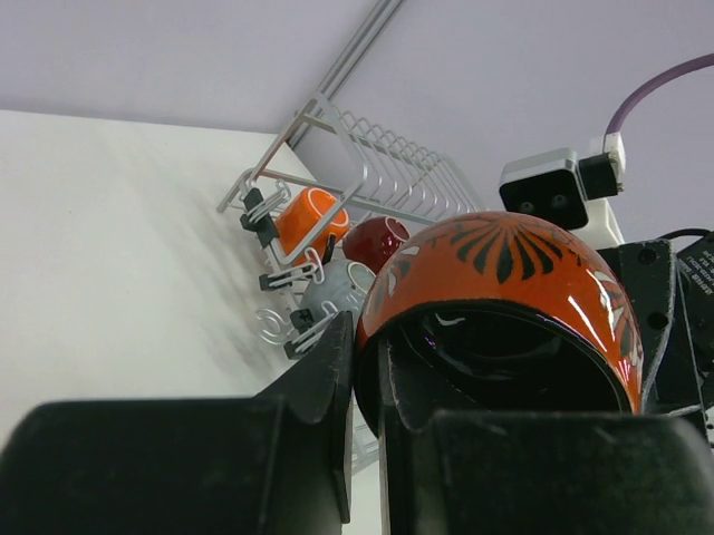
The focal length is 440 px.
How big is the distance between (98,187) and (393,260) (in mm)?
539

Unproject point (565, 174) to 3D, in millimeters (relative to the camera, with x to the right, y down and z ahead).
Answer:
(109, -51, 234)

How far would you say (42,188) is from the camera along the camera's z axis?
0.48 metres

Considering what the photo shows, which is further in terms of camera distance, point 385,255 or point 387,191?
point 385,255

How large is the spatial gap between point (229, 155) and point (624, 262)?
699 millimetres

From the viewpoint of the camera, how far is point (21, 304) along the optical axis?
39.3 centimetres

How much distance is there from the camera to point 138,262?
505 millimetres

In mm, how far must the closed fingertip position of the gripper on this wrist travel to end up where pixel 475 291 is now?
56

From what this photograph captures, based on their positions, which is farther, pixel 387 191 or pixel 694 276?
pixel 387 191

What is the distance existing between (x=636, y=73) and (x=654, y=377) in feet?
2.17

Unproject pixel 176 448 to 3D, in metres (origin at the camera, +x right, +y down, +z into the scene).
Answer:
(-0.014, 0.013, 0.032)

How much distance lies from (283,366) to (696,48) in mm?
736

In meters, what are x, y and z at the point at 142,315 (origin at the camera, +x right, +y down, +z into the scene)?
(-0.236, 0.051, 0.465)

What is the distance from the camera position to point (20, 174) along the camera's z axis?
0.48 metres

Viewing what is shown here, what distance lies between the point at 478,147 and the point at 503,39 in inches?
7.31

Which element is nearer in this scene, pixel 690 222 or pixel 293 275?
pixel 293 275

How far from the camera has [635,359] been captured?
110 millimetres

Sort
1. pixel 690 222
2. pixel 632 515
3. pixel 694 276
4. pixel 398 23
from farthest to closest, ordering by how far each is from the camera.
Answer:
pixel 398 23, pixel 690 222, pixel 694 276, pixel 632 515

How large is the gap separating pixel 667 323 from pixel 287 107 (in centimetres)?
86.9

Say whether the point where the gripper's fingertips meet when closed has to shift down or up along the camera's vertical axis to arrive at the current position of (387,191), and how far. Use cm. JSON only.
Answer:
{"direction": "up", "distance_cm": 11.1}

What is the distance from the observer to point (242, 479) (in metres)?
0.04

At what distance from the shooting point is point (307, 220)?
0.58 m

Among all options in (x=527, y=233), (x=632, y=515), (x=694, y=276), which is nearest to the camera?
(x=632, y=515)

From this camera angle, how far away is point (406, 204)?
55.6 cm

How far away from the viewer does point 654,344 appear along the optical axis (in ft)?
0.61

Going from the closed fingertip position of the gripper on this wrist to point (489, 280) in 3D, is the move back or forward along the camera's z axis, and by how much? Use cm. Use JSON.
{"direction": "back", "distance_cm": 4.7}

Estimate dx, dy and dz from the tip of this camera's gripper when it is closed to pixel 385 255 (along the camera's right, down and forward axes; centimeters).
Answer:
(3.5, -3.9, 54.3)
